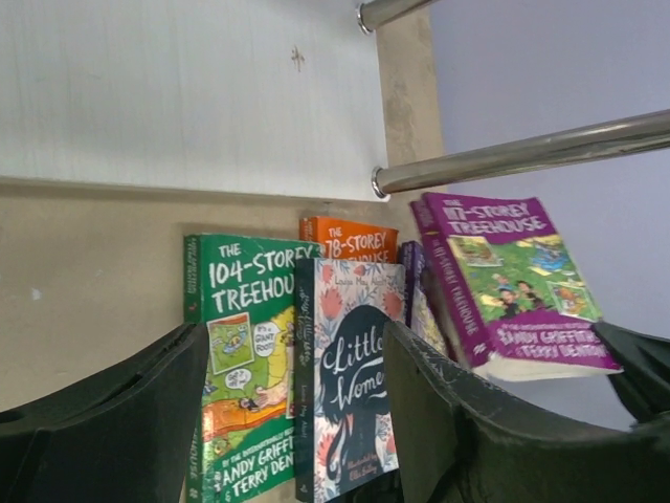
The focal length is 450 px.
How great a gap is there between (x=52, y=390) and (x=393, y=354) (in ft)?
0.721

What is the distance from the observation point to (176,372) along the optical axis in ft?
0.368

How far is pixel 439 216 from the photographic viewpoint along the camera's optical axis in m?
0.422

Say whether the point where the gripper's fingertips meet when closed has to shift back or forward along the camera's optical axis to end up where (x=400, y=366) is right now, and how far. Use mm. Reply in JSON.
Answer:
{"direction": "back", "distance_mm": 26}

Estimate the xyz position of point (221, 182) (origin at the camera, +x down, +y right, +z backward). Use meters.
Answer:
(-0.043, -0.071, -0.279)

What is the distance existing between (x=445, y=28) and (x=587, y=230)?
1.294ft

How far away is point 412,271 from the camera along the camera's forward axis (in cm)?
49.8

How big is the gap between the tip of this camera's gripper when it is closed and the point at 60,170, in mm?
141

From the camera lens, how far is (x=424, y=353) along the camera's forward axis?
0.365 feet

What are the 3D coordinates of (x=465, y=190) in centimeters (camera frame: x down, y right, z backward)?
(-10.0, 21.3, -74.8)

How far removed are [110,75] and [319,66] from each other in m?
0.190

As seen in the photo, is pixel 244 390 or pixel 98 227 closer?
pixel 98 227

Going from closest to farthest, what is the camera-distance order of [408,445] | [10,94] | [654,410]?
[408,445], [10,94], [654,410]

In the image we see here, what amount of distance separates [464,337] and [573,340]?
9.2 cm

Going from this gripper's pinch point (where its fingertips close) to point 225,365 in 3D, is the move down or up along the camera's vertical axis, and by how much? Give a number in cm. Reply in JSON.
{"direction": "down", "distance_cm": 5.6}

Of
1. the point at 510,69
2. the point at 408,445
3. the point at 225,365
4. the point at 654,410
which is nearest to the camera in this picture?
the point at 408,445

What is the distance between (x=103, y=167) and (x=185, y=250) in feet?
0.375

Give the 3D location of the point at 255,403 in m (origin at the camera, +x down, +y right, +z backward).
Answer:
(0.116, -0.061, -0.340)

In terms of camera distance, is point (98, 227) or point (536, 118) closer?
point (98, 227)

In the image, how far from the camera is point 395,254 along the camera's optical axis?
20.31 inches

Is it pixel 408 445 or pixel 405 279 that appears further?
pixel 405 279

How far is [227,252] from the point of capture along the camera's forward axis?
1.083ft

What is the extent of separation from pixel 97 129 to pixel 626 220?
26.13 inches

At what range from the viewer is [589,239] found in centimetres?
65.8

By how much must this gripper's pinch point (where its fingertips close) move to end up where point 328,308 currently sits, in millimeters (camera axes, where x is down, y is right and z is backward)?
(21, 7, -229)

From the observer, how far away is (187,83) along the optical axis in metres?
0.263

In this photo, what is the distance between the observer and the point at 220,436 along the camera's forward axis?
31.3 centimetres
